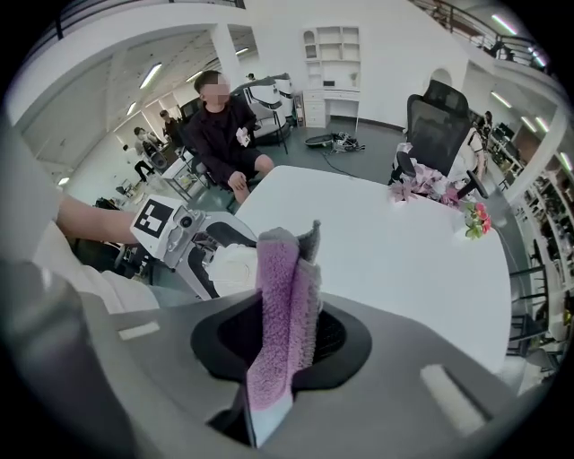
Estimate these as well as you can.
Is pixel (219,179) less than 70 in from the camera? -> yep
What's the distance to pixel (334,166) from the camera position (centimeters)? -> It's 166 cm away.
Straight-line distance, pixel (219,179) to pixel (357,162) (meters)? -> They're about 1.70 m apart.
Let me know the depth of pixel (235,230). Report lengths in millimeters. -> Depth: 207 mm.
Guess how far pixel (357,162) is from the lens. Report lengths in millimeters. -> Around 1630 mm.
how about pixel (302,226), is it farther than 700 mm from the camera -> nope
